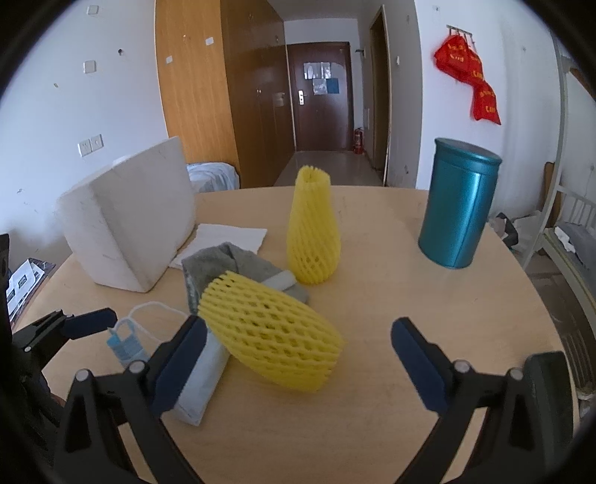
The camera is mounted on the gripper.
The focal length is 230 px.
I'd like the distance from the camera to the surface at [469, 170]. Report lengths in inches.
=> It's about 6.8 inches away.
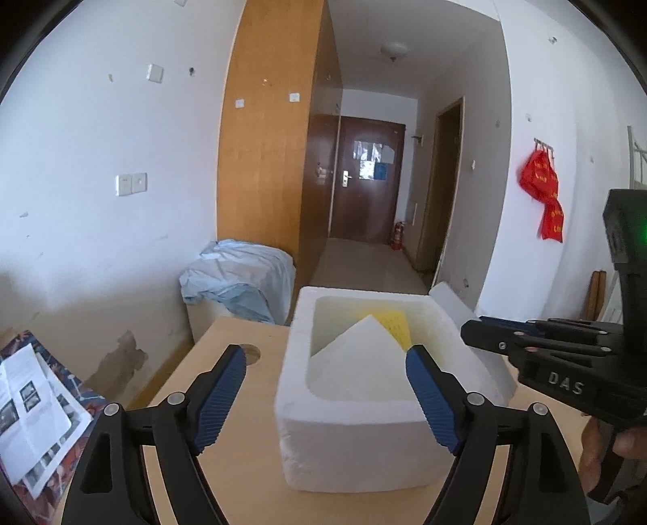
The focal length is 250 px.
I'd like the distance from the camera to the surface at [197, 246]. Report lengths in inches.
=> It's about 53.7 inches away.
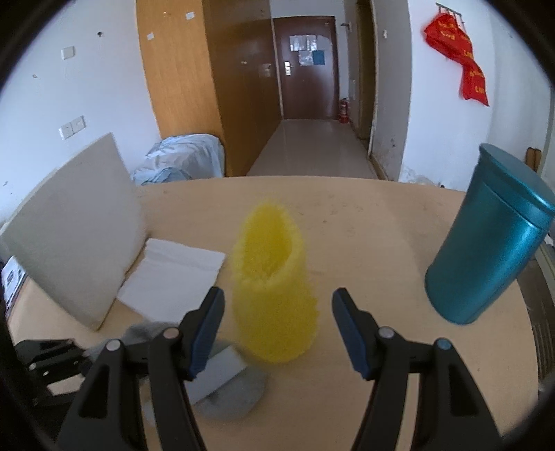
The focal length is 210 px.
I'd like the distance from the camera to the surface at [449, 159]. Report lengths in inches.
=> It's about 41.9 inches away.
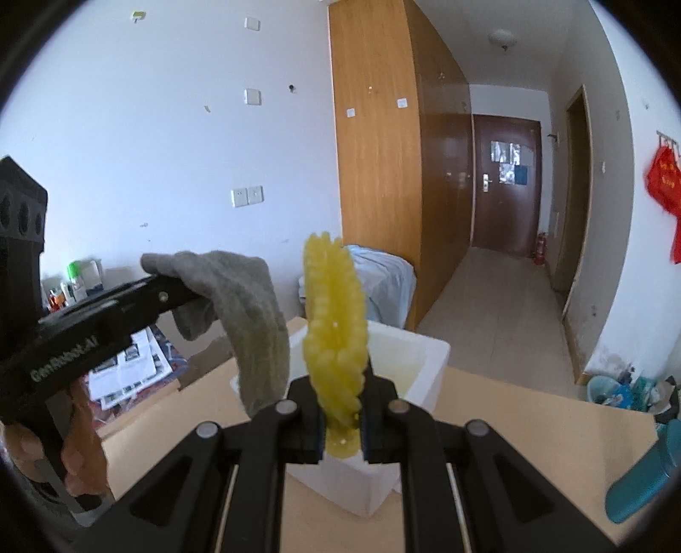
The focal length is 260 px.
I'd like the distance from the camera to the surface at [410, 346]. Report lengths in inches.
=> It's about 11.2 inches away.
